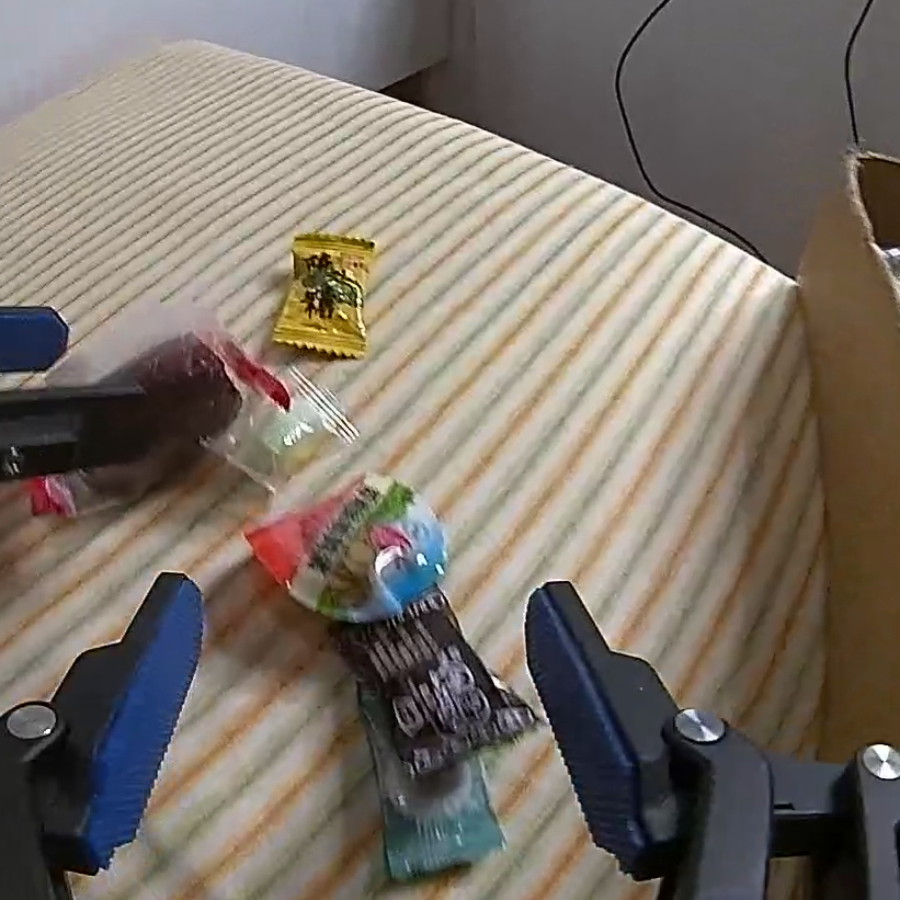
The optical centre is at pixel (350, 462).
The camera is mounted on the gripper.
Relative to the camera, where is the red-and-blue jelly cup? Axes are x right, y up, z forward; units are metres.
=> [0.001, -0.028, 0.145]
Compute the position of the yellow candy relative to the camera in metres. Axis convention: x right, y up, z forward.
=> [-0.011, 0.039, 0.209]
Camera-frame coordinates of the dark purple snack (x right, y up, z forward), in metres?
=> [-0.045, 0.006, 0.165]
Compute the position of the dark wrapper relative to the camera in metres. Axis convention: x right, y up, z forward.
=> [0.014, -0.055, 0.128]
